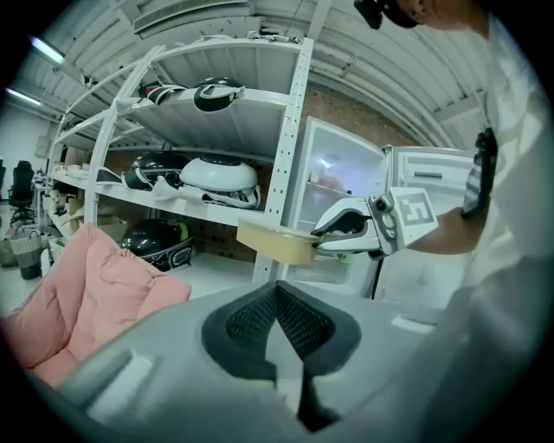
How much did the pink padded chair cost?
The photo can't tell me what the pink padded chair cost.
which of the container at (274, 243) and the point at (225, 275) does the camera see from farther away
the point at (225, 275)
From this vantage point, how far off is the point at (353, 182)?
about 30.9 in
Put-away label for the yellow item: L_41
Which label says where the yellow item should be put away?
The yellow item's put-away label is L_41.
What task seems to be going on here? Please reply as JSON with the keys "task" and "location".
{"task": "moving a pale yellow object held in a gripper", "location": "by an open fridge and white shelves"}
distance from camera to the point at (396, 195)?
about 6.2 in
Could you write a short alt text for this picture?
Fisheye view of a gripper holding a pale yellow object near an open fridge, with white shelves and a pink padded chair to the left.
